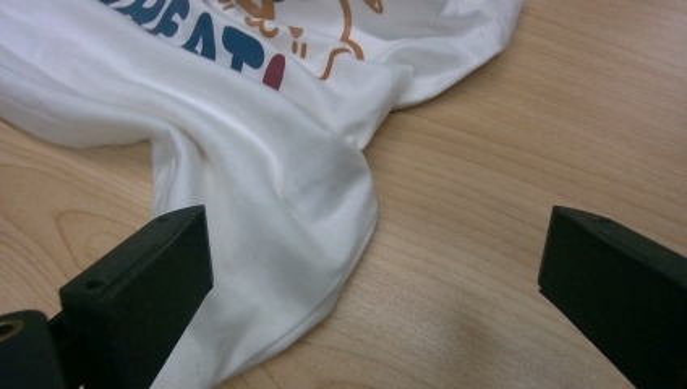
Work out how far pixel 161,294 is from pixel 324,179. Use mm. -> 75 mm
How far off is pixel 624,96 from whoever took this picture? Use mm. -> 169 mm
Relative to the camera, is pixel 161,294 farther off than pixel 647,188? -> no
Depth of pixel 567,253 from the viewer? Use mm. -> 80 mm
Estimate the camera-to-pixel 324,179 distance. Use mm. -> 132 mm
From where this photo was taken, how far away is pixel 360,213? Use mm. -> 136 mm
